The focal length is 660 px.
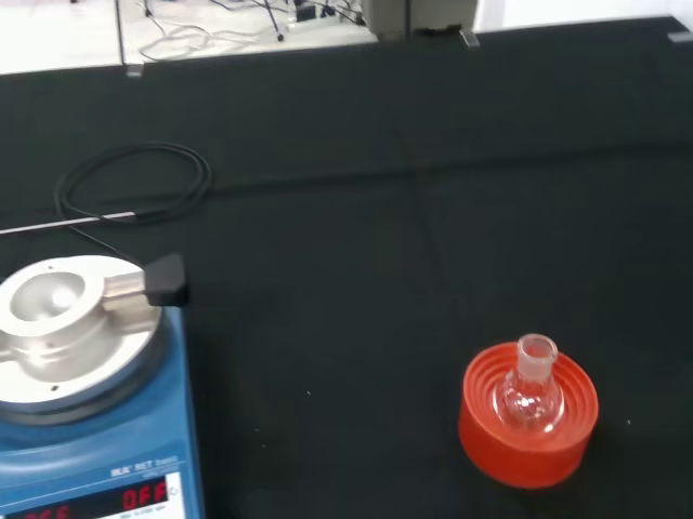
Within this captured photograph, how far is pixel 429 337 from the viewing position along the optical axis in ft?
1.902

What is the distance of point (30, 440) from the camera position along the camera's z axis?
0.442 metres

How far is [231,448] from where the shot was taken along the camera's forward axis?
50.8 cm

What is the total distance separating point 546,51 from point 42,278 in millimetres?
765

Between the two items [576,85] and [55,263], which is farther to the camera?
[576,85]

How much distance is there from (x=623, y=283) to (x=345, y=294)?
258mm

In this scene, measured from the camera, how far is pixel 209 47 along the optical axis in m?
2.622

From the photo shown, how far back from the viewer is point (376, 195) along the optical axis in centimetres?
73.2

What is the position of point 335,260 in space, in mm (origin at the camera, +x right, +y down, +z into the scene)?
(-14, 0, 657)

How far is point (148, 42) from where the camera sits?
8.729 ft

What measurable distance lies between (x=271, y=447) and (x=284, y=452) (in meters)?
0.011

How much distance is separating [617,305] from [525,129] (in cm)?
29.8

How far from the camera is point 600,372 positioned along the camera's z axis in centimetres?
54.8

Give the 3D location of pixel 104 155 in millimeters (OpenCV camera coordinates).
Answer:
(-296, -128, 806)

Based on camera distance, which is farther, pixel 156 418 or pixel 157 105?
pixel 157 105

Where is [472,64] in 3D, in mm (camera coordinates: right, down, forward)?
(174, -279, 943)

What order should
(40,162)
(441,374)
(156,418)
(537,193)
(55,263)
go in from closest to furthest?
(156,418) → (55,263) → (441,374) → (537,193) → (40,162)

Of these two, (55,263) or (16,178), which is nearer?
(55,263)

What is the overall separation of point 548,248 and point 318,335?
25.0 cm

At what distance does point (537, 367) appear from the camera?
1.454 ft

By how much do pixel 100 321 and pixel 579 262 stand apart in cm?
43.7

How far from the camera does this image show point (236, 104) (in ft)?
2.900

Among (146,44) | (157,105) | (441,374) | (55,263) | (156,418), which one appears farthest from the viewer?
(146,44)
